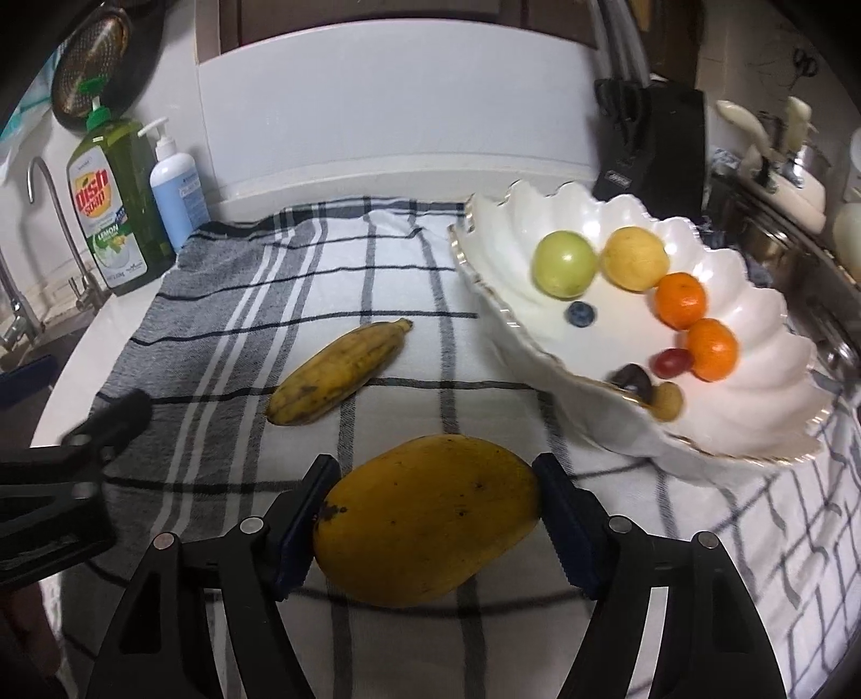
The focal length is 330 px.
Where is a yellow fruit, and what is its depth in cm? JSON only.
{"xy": [635, 258], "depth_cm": 21.6}
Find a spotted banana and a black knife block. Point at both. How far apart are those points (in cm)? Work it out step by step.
Spotted banana: at (337, 371), depth ~ 16.5 cm
Black knife block: at (651, 145), depth ~ 24.7 cm
Difference across the image ~ 38.5 cm
Depth difference = 24.7 - 16.5 = 8.2 cm
Distance = sqrt(difference across the image**2 + depth difference**2) = sqrt(38.5**2 + 8.2**2) = 39.4 cm
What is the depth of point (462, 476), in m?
0.093
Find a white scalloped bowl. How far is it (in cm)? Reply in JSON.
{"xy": [501, 253], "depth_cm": 22.7}
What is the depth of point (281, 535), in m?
0.069
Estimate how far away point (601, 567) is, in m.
0.061
